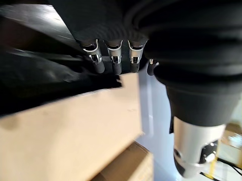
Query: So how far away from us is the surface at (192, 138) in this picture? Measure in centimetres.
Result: 7.3
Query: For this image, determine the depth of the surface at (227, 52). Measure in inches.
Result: 1.7
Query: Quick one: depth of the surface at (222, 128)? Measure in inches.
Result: 2.7
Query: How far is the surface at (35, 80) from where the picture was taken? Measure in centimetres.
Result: 13.4
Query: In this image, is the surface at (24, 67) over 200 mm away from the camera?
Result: No
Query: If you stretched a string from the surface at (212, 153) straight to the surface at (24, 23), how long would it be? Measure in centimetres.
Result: 19.7
